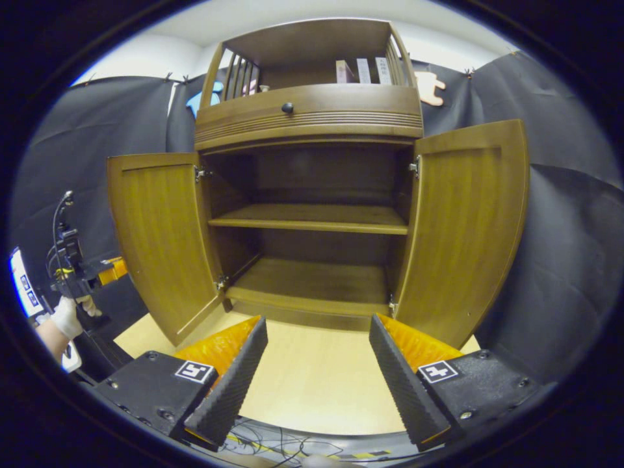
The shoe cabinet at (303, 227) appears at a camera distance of forty-three centimetres.
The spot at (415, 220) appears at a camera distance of thirty-eight centimetres.
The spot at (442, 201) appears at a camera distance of twenty-eight centimetres.
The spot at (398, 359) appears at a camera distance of eight centimetres.
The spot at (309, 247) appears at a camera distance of seventy-eight centimetres.
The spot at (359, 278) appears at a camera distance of sixty-six centimetres.
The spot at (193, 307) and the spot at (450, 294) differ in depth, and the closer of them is the spot at (450, 294).
